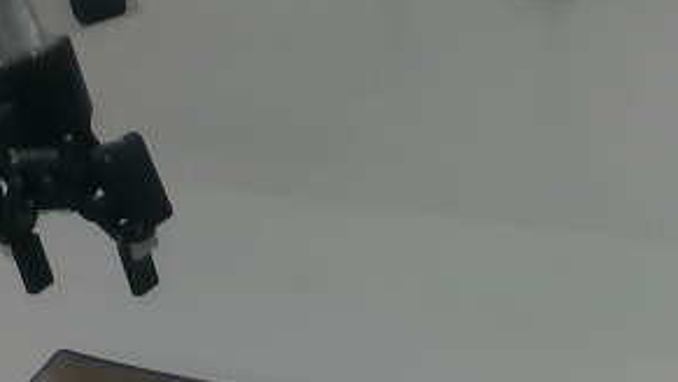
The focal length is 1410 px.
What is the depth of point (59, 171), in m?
0.878
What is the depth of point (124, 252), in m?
0.888
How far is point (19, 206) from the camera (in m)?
0.906
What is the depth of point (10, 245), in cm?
94.1
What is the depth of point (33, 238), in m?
0.947
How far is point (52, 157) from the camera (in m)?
0.878
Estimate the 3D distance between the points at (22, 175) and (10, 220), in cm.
4.0
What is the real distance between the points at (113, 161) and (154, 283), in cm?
9.5
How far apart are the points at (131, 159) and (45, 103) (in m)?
0.061
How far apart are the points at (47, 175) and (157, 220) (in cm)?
7.3
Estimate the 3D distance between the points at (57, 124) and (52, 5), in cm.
7.2
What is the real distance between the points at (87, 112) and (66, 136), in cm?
2.1
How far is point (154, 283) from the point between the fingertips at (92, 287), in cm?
5.0
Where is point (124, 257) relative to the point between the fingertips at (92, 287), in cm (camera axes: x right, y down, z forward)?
2.9, -1.9, -4.4
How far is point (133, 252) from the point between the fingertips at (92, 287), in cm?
6.0
